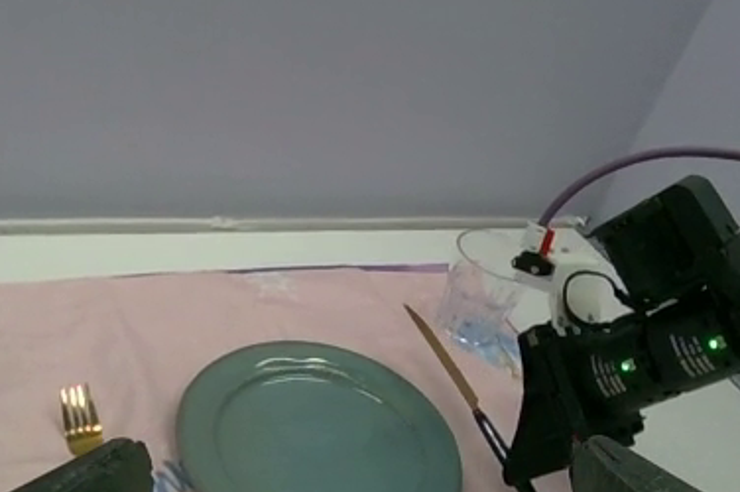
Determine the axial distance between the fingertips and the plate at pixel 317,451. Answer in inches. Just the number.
9.3
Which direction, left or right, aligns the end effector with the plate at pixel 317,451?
left
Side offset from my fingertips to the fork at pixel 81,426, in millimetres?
left by 210
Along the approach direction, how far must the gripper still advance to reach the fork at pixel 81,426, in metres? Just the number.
0.224
